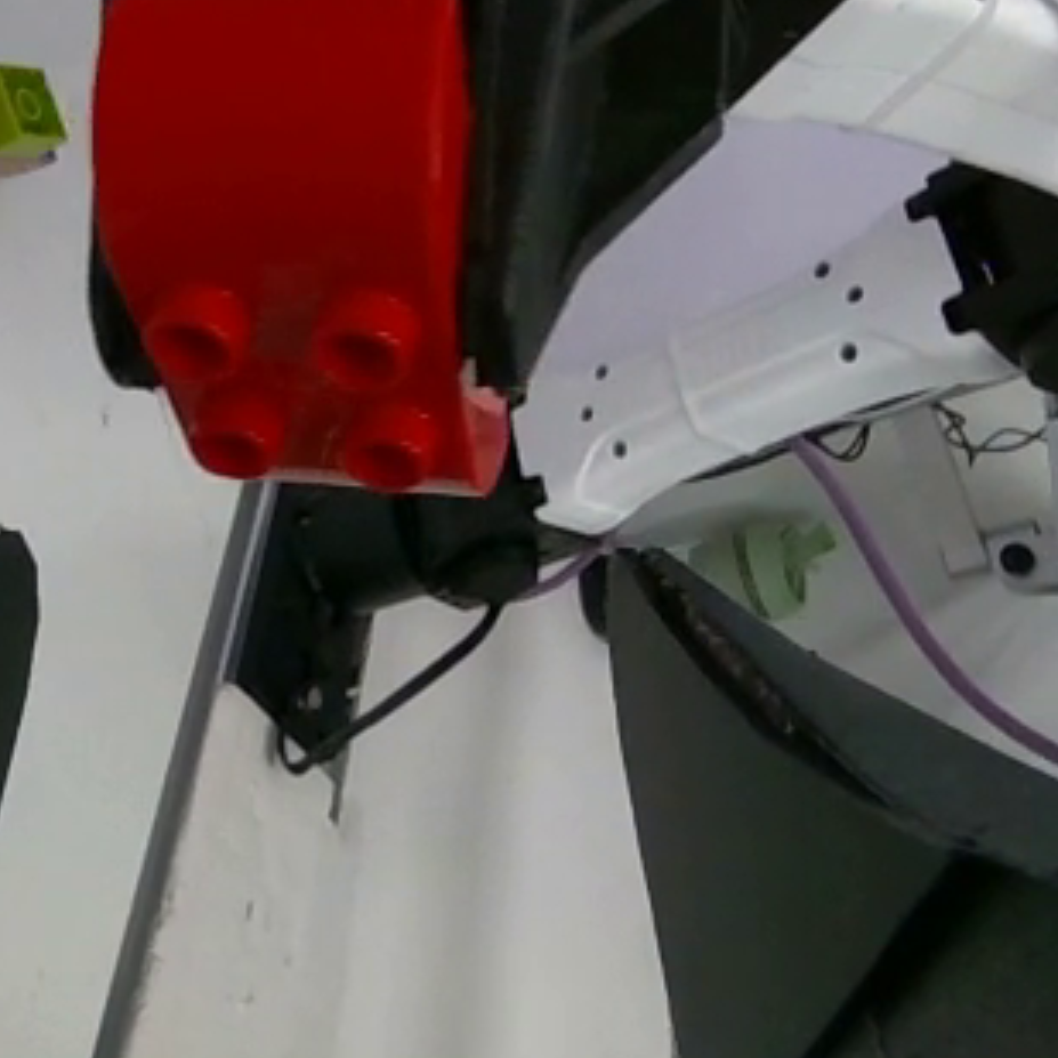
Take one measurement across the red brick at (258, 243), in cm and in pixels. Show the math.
Actual span ≈ 3.2 cm
Edge pixels: (103, 260), (460, 223)
Apparent span = √((460 - 103)² + (260 - 223)²) = 359 px
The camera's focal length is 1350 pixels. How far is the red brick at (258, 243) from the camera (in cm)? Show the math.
Depth = focal length × actual span / apparent span = 1350 × 3.2 / 359 = 12.0 cm
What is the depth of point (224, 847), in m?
0.543
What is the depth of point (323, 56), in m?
0.111
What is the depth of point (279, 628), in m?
0.617
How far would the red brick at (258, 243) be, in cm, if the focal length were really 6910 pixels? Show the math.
Depth = focal length × actual span / apparent span = 6910 × 3.2 / 359 = 61.6 cm
